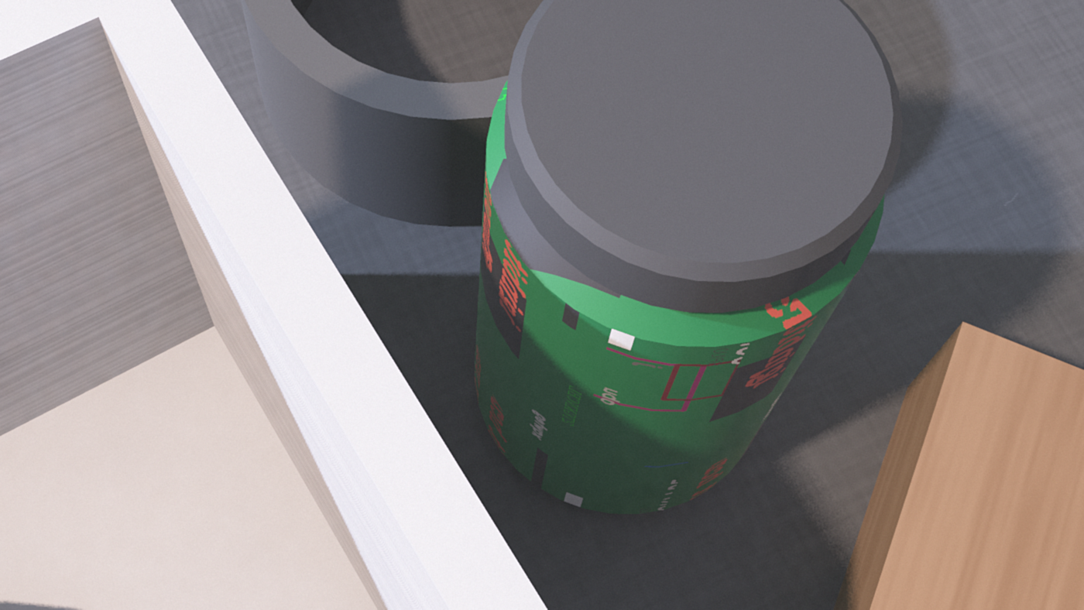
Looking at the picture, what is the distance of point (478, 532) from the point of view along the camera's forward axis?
18.3 centimetres

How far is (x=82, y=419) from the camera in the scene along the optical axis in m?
0.307

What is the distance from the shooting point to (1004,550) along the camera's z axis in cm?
27.2

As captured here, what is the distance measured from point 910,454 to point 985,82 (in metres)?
0.119

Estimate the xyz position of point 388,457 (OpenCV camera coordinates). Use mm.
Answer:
(-20, 20, 186)

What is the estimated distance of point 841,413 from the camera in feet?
1.056

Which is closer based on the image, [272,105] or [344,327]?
[344,327]

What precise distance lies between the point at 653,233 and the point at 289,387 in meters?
0.066

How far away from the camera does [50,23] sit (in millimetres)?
210

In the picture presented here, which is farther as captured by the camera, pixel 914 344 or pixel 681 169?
pixel 914 344

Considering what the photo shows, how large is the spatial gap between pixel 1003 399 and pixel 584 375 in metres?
0.097

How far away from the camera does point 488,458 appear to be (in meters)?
0.312

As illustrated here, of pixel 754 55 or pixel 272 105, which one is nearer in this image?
pixel 754 55

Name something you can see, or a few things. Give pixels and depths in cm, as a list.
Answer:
- jar (670, 232): 20.2 cm

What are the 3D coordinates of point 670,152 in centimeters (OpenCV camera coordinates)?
(1.9, -2.2, 20.7)

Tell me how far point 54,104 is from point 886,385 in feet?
0.631

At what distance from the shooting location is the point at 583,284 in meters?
0.217

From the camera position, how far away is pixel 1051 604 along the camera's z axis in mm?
268
